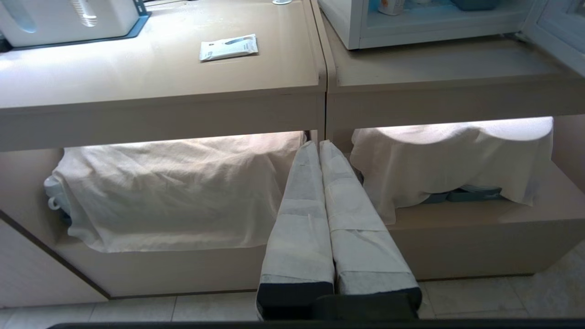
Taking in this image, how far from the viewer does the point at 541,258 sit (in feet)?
3.383

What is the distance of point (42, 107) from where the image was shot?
533 mm

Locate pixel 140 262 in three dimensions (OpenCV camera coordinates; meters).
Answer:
(-0.487, 0.307, 0.957)

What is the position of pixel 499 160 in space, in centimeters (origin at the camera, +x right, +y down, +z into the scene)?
(56.3, -2.0, 79.1)

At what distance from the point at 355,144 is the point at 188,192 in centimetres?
50.9

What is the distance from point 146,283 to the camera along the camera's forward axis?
3.514 feet

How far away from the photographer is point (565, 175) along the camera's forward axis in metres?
0.972

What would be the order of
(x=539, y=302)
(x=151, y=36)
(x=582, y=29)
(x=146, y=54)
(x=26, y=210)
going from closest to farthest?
(x=582, y=29) < (x=146, y=54) < (x=151, y=36) < (x=26, y=210) < (x=539, y=302)

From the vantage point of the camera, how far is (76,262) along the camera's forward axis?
37.75 inches

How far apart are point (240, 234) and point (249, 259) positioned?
0.131 metres

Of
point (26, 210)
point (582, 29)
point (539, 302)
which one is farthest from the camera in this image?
point (539, 302)

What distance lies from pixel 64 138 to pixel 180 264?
54.5 centimetres

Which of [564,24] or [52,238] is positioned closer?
[564,24]

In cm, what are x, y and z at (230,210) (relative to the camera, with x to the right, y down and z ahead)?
(-17.7, 12.4, 87.0)

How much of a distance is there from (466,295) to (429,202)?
1.552ft

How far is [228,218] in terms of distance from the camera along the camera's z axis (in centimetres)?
87.9

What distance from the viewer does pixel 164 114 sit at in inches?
21.66

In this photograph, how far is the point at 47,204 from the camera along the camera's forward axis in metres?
0.879

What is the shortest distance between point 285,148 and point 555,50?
1.927 ft

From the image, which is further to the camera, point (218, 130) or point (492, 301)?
point (492, 301)

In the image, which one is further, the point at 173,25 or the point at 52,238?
the point at 52,238

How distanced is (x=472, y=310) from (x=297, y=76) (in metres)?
1.082

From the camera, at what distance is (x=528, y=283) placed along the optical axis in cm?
112.1
